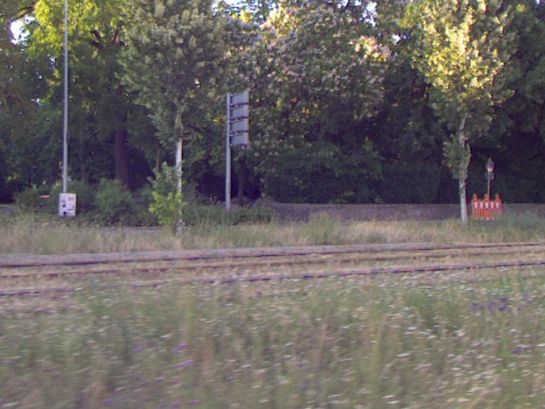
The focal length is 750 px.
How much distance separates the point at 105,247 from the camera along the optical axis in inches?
580

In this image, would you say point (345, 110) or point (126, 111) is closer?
point (126, 111)

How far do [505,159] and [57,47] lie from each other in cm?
2569

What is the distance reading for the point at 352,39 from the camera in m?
34.1

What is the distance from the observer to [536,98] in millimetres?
41097

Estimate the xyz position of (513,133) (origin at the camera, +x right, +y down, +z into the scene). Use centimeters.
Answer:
(1357, -399, 4525)

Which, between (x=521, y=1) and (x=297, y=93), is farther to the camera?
(x=521, y=1)

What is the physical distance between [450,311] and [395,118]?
1445 inches

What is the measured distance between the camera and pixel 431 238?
18.3 meters

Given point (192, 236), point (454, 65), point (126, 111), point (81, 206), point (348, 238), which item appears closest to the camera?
point (192, 236)

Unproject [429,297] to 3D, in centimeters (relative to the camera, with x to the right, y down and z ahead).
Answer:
(149, 85, 764)

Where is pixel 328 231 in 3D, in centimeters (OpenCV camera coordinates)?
(126, 60, 1793)

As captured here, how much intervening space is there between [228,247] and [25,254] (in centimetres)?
405

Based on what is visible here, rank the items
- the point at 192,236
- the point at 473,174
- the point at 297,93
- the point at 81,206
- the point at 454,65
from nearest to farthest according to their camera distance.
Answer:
the point at 192,236
the point at 454,65
the point at 81,206
the point at 297,93
the point at 473,174

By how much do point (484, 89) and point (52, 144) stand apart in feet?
118

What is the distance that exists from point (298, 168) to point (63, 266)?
2473cm

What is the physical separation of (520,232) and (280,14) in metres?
19.0

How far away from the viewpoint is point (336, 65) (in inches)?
1325

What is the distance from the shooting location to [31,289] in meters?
9.10

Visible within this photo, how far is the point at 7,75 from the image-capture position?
26927 millimetres

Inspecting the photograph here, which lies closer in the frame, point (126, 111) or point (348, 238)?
point (348, 238)

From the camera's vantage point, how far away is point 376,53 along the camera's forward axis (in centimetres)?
3312

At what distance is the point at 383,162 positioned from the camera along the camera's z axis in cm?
3956
